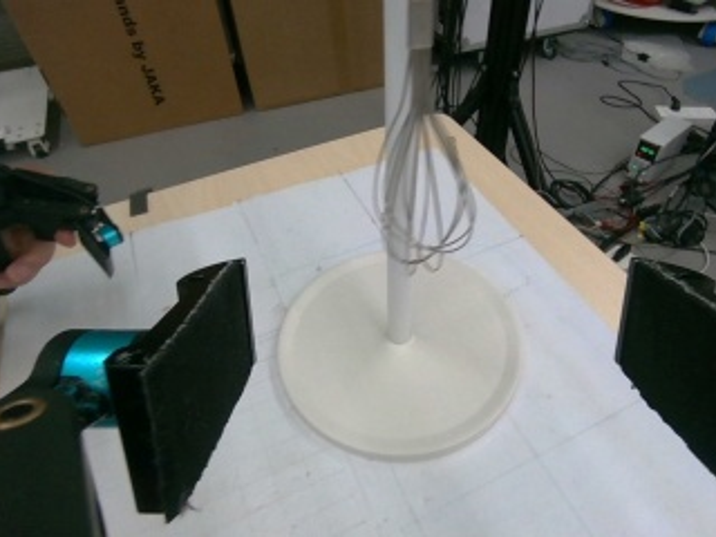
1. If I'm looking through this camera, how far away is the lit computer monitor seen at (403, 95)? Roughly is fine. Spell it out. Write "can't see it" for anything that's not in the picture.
can't see it
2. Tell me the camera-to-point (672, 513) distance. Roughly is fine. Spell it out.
Thirty-one centimetres.
